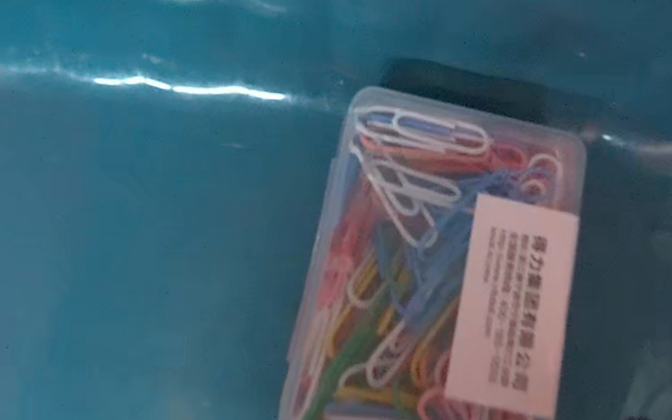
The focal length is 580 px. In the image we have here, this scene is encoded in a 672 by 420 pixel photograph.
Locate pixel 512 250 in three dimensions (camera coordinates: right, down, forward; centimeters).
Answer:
(3.5, 0.7, 11.2)

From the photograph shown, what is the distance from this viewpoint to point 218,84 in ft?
0.470

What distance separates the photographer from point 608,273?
135mm

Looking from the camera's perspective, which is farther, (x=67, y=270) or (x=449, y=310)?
(x=67, y=270)

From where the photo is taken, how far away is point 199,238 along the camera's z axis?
14.4cm

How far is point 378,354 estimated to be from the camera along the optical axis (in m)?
0.114

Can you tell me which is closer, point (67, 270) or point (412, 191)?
point (412, 191)

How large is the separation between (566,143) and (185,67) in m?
0.089

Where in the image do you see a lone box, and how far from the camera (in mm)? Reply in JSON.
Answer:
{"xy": [425, 300], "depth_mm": 114}

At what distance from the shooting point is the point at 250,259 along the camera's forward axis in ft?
0.467

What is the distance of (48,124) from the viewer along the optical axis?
0.484ft

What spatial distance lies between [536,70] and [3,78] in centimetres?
12.5

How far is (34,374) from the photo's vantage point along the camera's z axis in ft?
0.476

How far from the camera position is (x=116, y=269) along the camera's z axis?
145 millimetres

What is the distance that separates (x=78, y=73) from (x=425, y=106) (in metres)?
0.085

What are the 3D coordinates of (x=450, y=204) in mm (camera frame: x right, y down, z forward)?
(23, -1, 115)

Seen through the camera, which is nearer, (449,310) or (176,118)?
(449,310)

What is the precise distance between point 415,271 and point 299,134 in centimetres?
4.7
